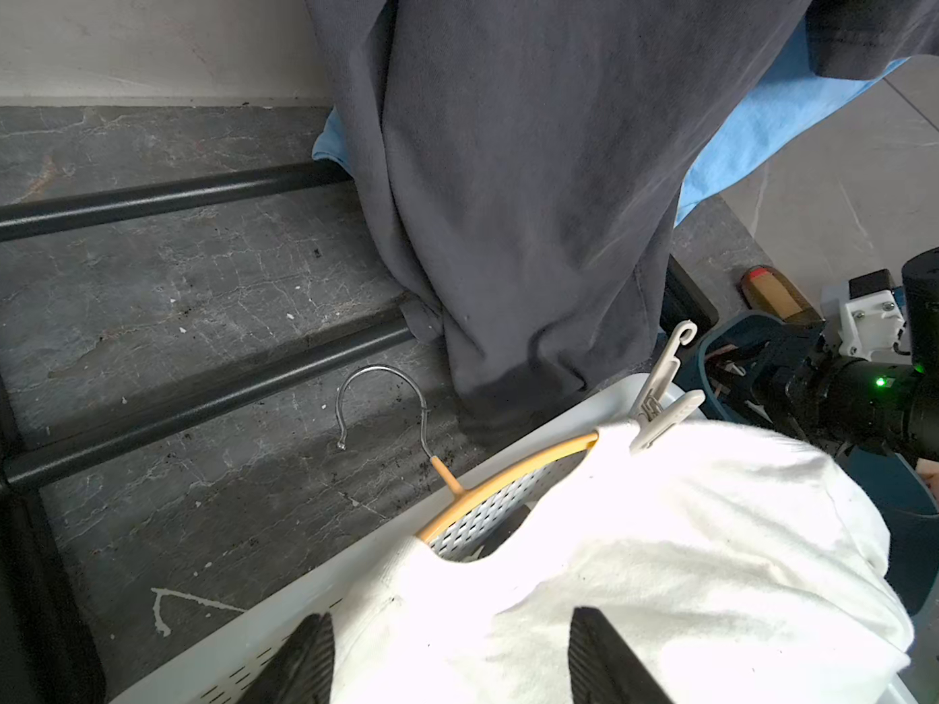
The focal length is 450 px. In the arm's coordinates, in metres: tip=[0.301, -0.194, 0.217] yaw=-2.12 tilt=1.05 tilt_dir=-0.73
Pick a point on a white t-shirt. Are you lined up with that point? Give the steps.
White t-shirt: pixel (681, 560)
Spot straight below the gripper: (380, 659)
Offset right in the picture ≈ 0.159 m
Offset up in the picture ≈ 0.046 m
Picture right, in the arm's axes = (cos(yaw), sin(yaw)) = (cos(-2.12), sin(-2.12)) = (-0.522, -0.853)
Picture up, in the arm's axes = (-sin(yaw), cos(yaw)) = (0.853, -0.522)
Move = offset right × picture right + offset up × picture up = 0.159 × (-0.522, -0.853) + 0.046 × (0.853, -0.522) = (-0.044, -0.160) m
Goal = tip + move = (0.301, -0.194) + (-0.044, -0.160) = (0.257, -0.354) m
Distance to move = √((-0.044)² + (-0.160)²) = 0.166 m
Lined up (within 0.02 m)? 0.166 ≥ 0.02, so no
